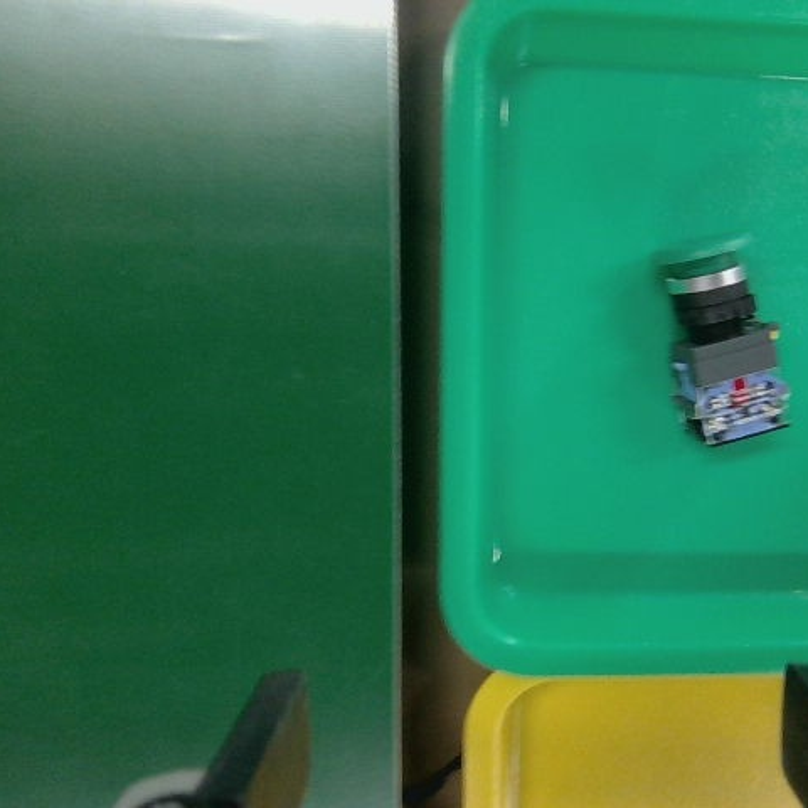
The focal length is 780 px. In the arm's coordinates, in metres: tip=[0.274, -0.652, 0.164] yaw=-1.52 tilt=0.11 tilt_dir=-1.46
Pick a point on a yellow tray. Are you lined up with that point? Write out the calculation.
Yellow tray: at (660, 741)
Going straight down, the gripper lands at: (478, 528)
Offset right in the image ≈ 0.082 m
Offset up in the image ≈ -0.106 m
Image right, in the arm's axes = (cos(yaw), sin(yaw)) = (cos(-1.52), sin(-1.52)) = (0.051, -0.999)
Image up, in the arm's axes = (-sin(yaw), cos(yaw)) = (0.999, 0.051)
Move = offset right × image right + offset up × image up = 0.082 × (0.051, -0.999) + (-0.106) × (0.999, 0.051) = (-0.102, -0.087) m
Target = tip + move = (0.274, -0.652) + (-0.102, -0.087) = (0.172, -0.739) m
Distance to move = √((-0.102)² + (-0.087)²) = 0.134 m
Lined up (within 0.02 m)? 0.134 ≥ 0.02, so no
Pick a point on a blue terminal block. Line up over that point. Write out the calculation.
Blue terminal block: at (733, 394)
Going straight down, the gripper lands at: (478, 528)
Offset right in the image ≈ 0.096 m
Offset up in the image ≈ 0.050 m
Image right, in the arm's axes = (cos(yaw), sin(yaw)) = (cos(-1.52), sin(-1.52)) = (0.051, -0.999)
Image up, in the arm's axes = (-sin(yaw), cos(yaw)) = (0.999, 0.051)
Move = offset right × image right + offset up × image up = 0.096 × (0.051, -0.999) + 0.050 × (0.999, 0.051) = (0.055, -0.093) m
Target = tip + move = (0.274, -0.652) + (0.055, -0.093) = (0.329, -0.745) m
Distance to move = √(0.055² + (-0.093)²) = 0.108 m
Lined up before moving (within 0.02 m)? 0.108 ≥ 0.02, so no
